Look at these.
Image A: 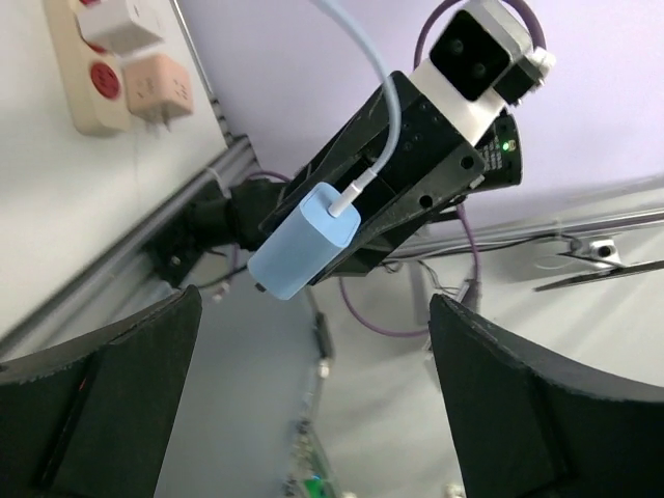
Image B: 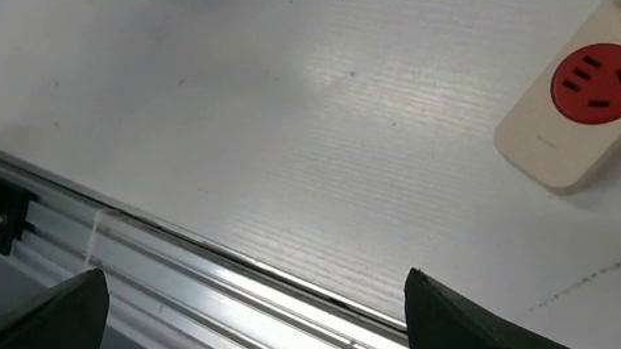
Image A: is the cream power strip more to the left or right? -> left
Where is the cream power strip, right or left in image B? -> right
